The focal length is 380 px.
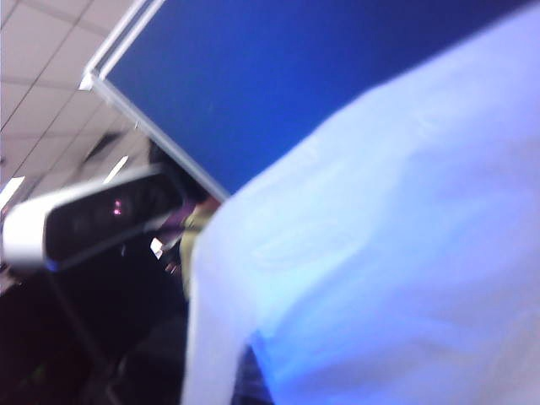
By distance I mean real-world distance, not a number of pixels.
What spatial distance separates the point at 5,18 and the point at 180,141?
8.595 feet

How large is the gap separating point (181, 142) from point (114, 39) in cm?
13.2

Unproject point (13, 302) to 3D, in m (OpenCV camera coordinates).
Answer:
(-0.135, 0.052, 0.198)

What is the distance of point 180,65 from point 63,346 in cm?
31.6

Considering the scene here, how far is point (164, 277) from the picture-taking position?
188mm

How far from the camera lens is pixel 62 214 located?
147 millimetres

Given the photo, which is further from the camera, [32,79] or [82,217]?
[32,79]

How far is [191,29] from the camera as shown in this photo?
1.364ft

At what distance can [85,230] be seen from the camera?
0.153m

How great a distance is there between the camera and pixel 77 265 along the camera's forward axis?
0.512 ft

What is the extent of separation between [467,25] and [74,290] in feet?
1.401

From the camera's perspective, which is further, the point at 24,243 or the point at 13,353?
the point at 13,353

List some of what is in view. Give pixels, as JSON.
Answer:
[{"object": "white tissue", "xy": [379, 252]}]

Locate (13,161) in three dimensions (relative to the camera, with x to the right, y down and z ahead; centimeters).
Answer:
(-239.4, -36.3, 352.3)

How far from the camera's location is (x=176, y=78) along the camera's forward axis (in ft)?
1.407

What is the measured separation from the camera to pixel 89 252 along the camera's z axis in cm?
15.5

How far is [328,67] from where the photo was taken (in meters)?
0.413

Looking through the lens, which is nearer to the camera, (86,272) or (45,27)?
(86,272)
